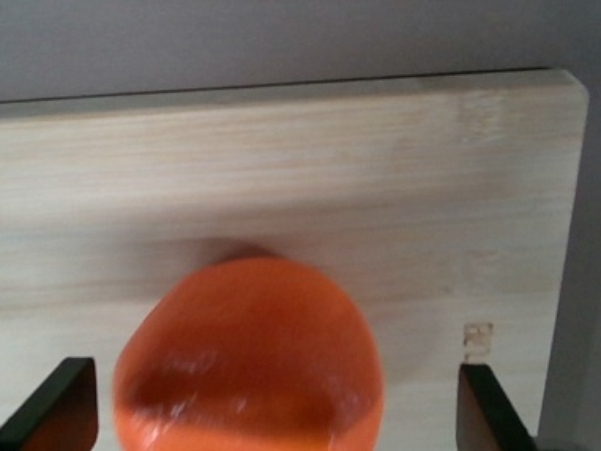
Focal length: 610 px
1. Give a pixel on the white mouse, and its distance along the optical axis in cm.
I can't answer that: there isn't a white mouse in the photo.
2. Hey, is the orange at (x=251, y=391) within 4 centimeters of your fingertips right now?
Yes.
